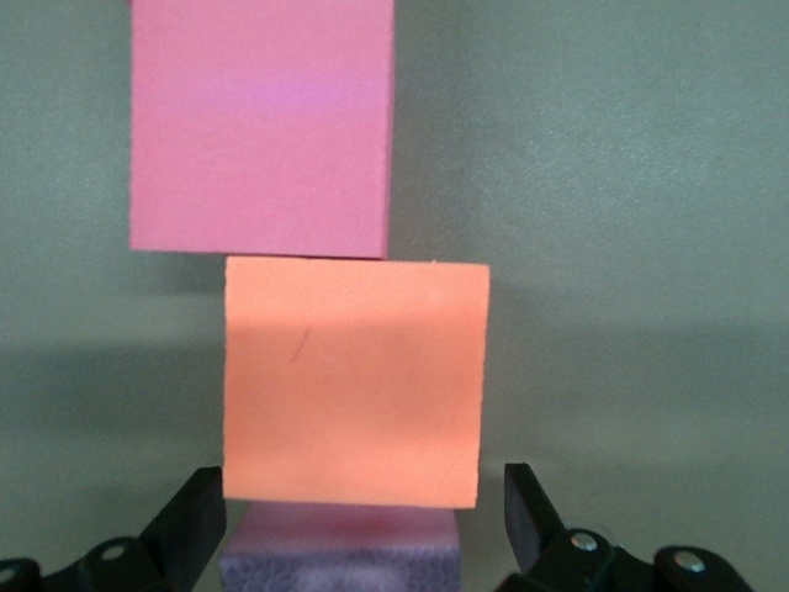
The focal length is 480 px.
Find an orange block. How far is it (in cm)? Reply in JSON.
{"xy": [358, 357], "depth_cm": 11.3}
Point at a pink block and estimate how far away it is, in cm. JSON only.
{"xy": [261, 98], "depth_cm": 10.8}
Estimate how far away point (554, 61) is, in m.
0.166
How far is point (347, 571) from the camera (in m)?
0.119
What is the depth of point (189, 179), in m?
0.109
